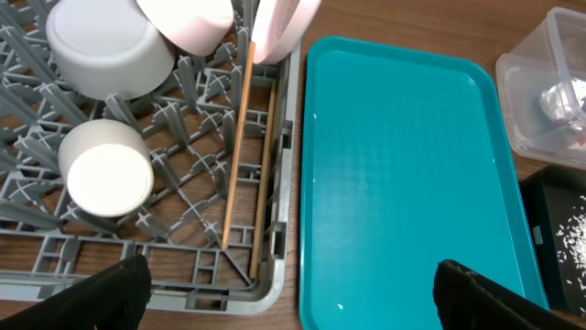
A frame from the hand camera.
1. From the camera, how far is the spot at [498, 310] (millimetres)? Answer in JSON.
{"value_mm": 67}
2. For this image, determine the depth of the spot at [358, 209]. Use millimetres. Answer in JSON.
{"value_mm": 366}
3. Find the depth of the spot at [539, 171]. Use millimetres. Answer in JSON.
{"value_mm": 404}
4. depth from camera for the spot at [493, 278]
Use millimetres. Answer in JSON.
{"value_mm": 367}
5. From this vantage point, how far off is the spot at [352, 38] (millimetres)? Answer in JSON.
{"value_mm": 441}
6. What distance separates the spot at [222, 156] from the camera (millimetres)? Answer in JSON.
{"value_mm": 345}
